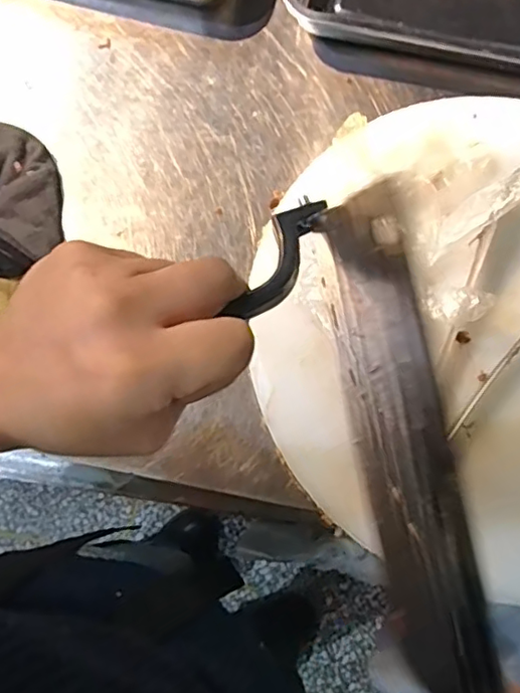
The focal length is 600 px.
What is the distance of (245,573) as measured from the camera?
1279 millimetres

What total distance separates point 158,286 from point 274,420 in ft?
1.01

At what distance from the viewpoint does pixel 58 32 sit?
0.60 meters

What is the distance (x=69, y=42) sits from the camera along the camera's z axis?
1.962ft

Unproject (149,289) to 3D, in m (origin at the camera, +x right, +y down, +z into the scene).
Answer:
(-0.037, -0.020, 0.203)

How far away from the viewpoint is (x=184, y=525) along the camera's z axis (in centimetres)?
127.0

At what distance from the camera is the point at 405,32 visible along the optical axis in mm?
550

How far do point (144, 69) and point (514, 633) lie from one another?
0.68 metres

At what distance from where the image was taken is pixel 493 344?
0.50 meters

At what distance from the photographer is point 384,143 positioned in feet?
1.77

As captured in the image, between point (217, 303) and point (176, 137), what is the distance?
40.8 cm

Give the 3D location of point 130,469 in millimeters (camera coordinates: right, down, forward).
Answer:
(-106, 99, 502)

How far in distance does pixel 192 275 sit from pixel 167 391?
4.3 centimetres

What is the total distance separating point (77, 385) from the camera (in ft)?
0.64

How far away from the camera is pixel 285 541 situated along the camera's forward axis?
682 millimetres

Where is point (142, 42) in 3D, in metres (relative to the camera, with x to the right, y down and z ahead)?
(-0.120, -0.312, 0.606)
